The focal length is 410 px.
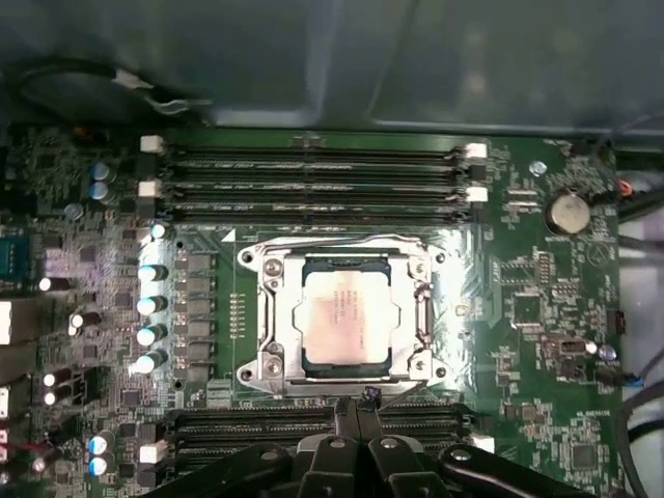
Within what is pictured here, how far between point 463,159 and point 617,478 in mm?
182

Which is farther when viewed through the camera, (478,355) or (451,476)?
(478,355)

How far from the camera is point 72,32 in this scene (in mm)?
129

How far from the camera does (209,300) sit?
0.192 metres

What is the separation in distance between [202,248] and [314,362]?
3.02 inches

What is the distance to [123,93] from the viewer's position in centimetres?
16.7

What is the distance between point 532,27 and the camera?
0.122 metres

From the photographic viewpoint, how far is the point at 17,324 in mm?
168

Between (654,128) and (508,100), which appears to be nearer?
(508,100)

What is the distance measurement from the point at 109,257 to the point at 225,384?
8.2cm

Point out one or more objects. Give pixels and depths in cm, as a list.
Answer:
- green motherboard (519, 301): 20.9 cm
- cpu (342, 325): 19.4 cm

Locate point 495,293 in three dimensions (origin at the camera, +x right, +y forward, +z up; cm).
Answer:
(8.4, 20.8, -2.0)

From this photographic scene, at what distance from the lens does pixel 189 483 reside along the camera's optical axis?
8.7 centimetres

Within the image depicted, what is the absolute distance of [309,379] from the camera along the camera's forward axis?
195 mm

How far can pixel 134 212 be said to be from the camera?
19.7 centimetres

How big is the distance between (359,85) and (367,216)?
0.063 meters

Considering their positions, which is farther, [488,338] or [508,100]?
[488,338]

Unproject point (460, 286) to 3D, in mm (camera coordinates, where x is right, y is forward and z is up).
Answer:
(65, 207, -16)
